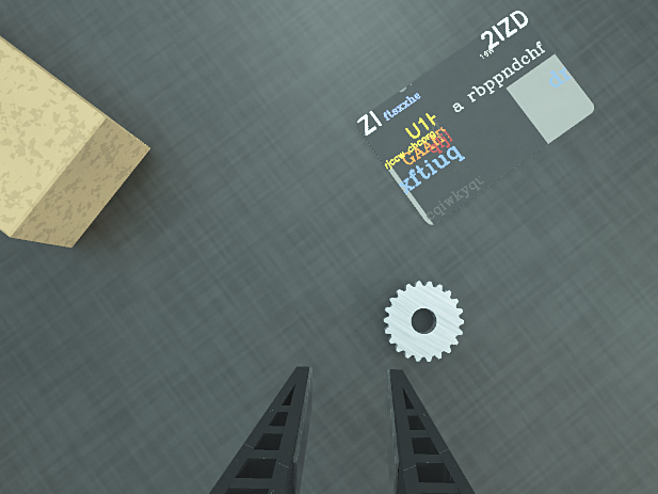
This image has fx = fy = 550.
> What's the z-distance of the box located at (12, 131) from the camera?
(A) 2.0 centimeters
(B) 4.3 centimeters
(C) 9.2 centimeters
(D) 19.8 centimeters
D
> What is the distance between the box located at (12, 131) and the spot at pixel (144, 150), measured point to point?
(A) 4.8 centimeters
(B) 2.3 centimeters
A
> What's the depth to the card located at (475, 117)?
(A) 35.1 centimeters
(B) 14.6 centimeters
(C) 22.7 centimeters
C
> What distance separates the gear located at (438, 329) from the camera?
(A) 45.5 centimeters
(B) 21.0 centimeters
B
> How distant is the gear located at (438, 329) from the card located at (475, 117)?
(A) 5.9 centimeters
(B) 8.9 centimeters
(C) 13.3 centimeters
B
